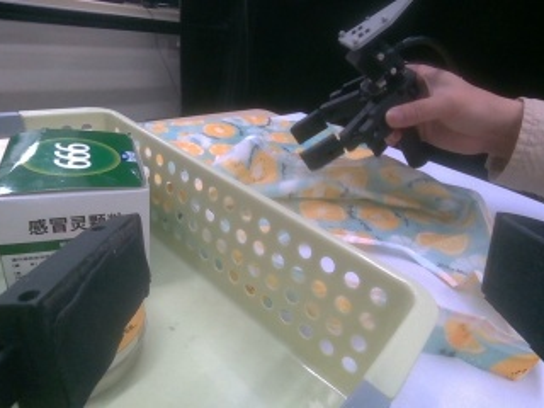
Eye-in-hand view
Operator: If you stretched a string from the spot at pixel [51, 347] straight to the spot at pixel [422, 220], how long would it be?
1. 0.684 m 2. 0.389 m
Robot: 2
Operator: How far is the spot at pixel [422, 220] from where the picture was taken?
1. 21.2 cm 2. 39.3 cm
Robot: 2
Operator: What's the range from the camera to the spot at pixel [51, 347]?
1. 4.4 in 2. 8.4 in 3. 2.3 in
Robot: 3
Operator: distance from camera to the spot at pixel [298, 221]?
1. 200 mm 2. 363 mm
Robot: 1
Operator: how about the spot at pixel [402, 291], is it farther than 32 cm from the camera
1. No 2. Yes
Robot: 1
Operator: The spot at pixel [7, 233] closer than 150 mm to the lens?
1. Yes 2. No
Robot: 2
